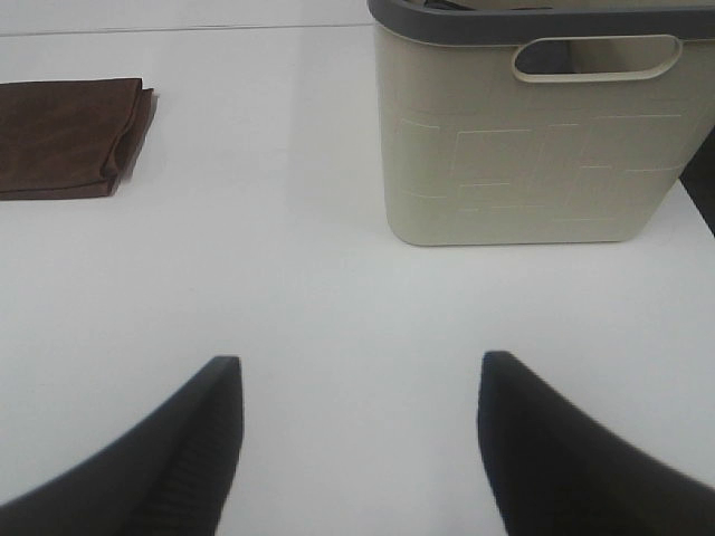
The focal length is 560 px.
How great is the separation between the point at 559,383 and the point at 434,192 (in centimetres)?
15.6

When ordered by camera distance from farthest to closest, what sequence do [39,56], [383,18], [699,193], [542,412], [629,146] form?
1. [39,56]
2. [699,193]
3. [629,146]
4. [383,18]
5. [542,412]

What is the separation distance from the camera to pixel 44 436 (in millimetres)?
363

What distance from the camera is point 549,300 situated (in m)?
0.421

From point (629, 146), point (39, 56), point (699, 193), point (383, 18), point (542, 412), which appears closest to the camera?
point (542, 412)

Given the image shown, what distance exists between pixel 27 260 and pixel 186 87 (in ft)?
0.833

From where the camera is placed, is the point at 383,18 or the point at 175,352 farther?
the point at 175,352

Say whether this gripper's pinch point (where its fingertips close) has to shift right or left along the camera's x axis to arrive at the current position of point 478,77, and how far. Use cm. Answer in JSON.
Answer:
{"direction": "right", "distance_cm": 6.9}

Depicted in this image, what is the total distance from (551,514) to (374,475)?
0.278 metres

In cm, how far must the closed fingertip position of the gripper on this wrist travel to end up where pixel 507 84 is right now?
25.6

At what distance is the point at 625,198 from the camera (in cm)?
40.8

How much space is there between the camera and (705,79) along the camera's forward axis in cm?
32.6

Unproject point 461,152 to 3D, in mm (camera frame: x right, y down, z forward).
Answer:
(69, -64, 368)

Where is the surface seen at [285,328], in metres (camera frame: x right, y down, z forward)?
(-0.053, 0.059, 0.410)

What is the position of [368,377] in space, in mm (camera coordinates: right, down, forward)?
(7, 89, 384)

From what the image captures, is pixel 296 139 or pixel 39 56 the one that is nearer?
pixel 296 139

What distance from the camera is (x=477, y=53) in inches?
12.12

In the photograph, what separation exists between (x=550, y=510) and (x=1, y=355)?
424 millimetres

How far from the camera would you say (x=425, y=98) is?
1.107ft

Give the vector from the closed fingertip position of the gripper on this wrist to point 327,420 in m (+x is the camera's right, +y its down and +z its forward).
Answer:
(-0.020, 0.081, 0.246)

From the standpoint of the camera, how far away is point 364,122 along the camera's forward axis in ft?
1.851

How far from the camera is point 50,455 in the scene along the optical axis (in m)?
0.355

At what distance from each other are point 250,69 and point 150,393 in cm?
38.9

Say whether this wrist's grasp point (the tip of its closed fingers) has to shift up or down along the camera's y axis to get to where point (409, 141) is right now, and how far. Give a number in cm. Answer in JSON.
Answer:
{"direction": "up", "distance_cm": 10.2}

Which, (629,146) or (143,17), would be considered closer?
(629,146)

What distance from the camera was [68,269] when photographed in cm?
44.8

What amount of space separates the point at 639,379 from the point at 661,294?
0.260ft
